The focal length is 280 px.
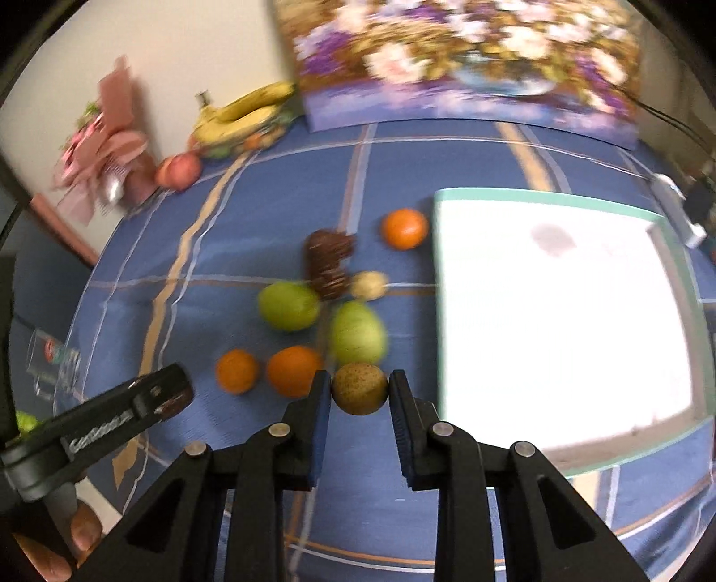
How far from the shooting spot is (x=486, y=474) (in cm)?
6.1

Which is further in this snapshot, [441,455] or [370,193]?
[370,193]

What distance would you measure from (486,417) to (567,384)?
0.069m

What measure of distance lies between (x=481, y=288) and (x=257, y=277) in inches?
8.10

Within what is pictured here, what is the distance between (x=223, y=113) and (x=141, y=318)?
0.379m

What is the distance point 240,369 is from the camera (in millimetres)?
192

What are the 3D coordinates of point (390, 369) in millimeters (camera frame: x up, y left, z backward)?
(-44, -24, -191)

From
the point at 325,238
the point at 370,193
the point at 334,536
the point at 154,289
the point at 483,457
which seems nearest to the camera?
the point at 483,457

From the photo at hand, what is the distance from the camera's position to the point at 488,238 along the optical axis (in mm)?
218

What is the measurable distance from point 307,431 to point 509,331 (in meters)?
0.165

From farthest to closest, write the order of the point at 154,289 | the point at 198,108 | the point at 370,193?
the point at 198,108 > the point at 154,289 > the point at 370,193

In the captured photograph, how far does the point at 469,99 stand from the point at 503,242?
26.3 cm

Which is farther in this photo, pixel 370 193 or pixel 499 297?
pixel 370 193

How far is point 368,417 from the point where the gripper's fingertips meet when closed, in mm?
64

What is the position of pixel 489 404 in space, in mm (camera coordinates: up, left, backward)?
(-66, -89, -162)

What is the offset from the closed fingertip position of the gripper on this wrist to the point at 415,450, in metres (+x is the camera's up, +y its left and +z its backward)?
(-0.005, -0.016, 0.058)

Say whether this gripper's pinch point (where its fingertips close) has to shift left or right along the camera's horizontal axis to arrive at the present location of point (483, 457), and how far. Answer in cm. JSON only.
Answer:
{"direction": "right", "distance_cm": 3.7}

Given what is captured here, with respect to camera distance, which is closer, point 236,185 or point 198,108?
point 236,185

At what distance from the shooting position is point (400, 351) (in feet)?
0.642

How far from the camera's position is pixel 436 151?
0.942ft

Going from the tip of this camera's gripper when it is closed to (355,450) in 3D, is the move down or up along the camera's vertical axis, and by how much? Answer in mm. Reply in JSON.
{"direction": "down", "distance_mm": 62}

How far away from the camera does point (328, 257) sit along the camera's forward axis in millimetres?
199

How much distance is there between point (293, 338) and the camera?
0.721 feet

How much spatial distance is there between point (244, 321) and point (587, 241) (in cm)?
34.1

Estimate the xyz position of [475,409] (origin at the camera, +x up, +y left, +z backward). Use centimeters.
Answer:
(-6.9, -7.9, -16.3)

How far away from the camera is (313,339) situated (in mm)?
216

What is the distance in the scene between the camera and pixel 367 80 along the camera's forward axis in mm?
302
